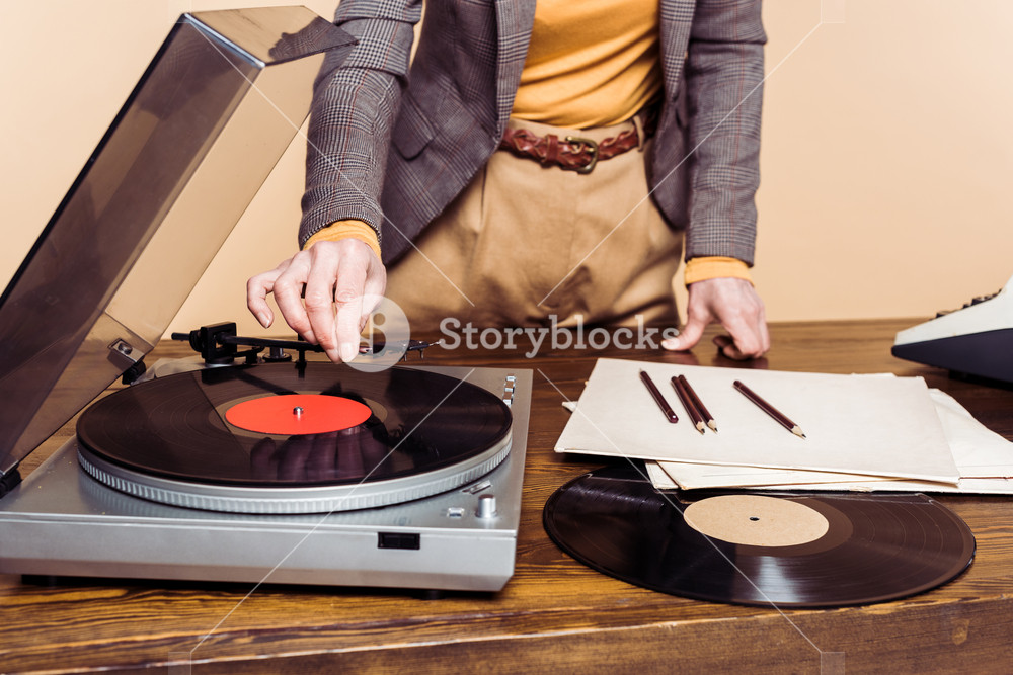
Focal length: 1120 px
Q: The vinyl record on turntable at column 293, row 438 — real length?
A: ~11.6 inches
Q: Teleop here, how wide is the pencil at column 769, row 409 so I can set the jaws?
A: ~0.3 inches
